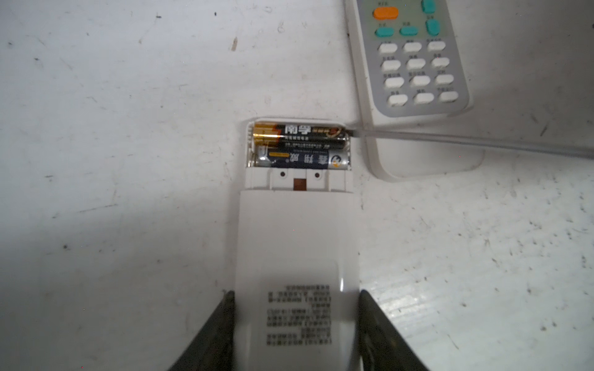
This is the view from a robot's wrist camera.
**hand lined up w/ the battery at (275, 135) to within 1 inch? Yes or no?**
No

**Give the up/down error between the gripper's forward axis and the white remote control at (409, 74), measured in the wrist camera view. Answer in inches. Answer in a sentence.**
The up/down move of the end effector in its own frame that lines it up with the white remote control at (409, 74) is 3.4 inches up.

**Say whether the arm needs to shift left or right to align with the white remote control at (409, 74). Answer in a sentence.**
To line up with the white remote control at (409, 74), the gripper must shift right.

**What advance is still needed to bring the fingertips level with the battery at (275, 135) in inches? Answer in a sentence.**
Along the gripper's pointing direction, the battery at (275, 135) lies ahead of the fingertips by 1.4 inches.

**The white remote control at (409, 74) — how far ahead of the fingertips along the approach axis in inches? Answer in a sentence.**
Projected onto the approach axis, the distance from the fingertips to the white remote control at (409, 74) comes to 2.1 inches.

